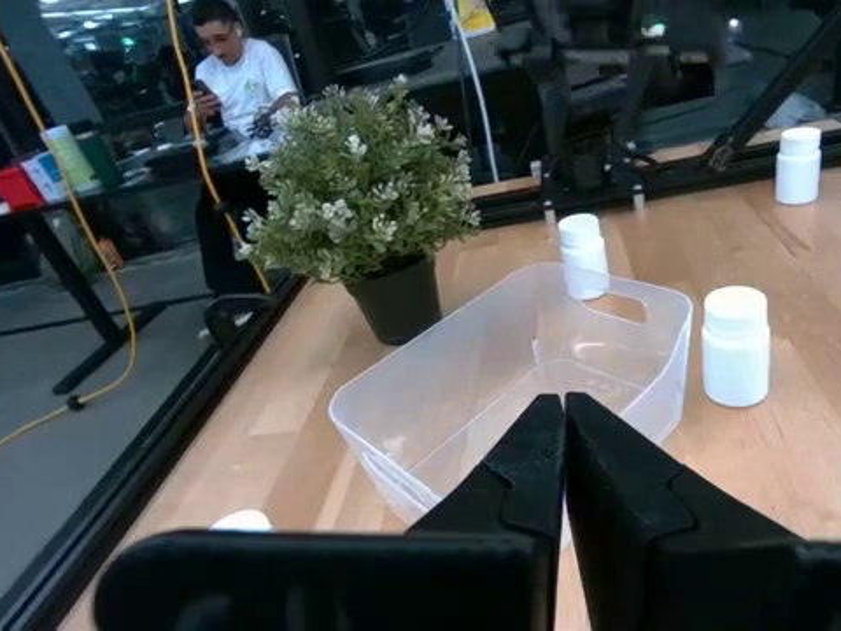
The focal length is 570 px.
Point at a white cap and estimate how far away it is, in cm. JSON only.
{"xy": [734, 304], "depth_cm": 34.4}
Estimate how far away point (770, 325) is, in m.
0.430
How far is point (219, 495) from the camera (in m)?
0.399
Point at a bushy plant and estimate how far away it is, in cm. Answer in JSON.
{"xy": [365, 176], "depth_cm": 41.7}
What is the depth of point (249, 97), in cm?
250.6
